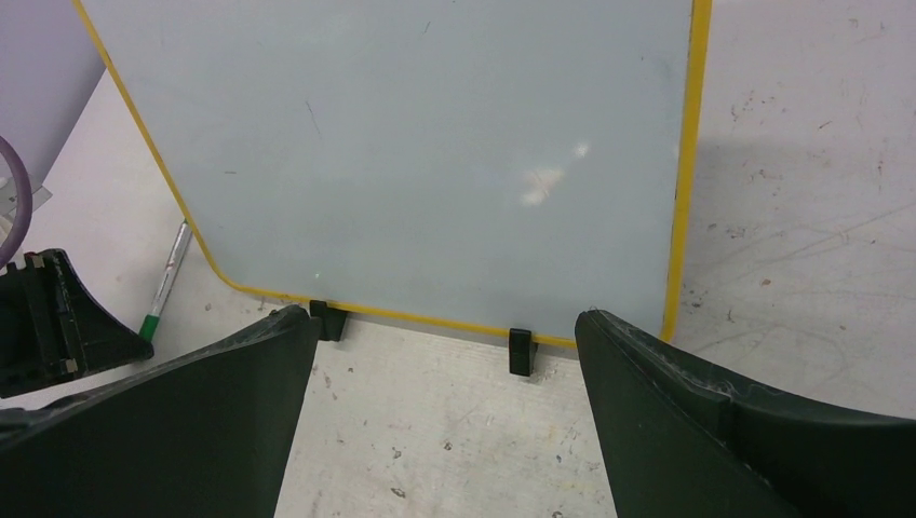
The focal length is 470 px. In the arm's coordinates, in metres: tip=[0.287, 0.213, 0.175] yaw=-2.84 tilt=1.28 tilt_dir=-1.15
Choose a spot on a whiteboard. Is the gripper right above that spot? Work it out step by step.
Whiteboard: pixel (415, 150)
Going straight down, the gripper lands at: (543, 382)
Gap right in the image ≈ -0.038 m
Gap up in the image ≈ 0.105 m
Image right, in the arm's axes = (cos(yaw), sin(yaw)) = (cos(-2.84), sin(-2.84)) = (-0.955, -0.297)
Image up, in the arm's axes = (-sin(yaw), cos(yaw)) = (0.297, -0.955)
Move = gap right · image right + gap up · image up = -0.038 · (-0.955, -0.297) + 0.105 · (0.297, -0.955) = (0.067, -0.089) m
New position = tip + move = (0.287, 0.213) + (0.067, -0.089) = (0.354, 0.124) m
Distance to move = √(0.067² + (-0.089)²) = 0.111 m
Lined up (within 0.02 m)? 0.111 ≥ 0.02, so no
